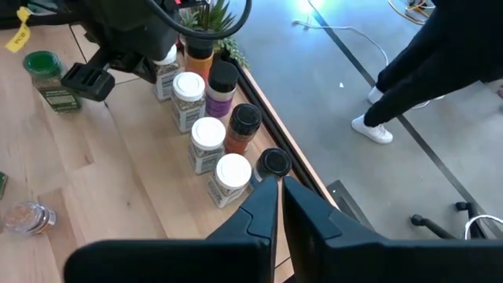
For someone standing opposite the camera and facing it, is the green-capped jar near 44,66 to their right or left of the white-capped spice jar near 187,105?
right
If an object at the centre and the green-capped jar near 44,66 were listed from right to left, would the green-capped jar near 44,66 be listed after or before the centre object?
after
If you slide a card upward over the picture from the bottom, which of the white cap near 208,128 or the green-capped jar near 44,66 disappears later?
the green-capped jar
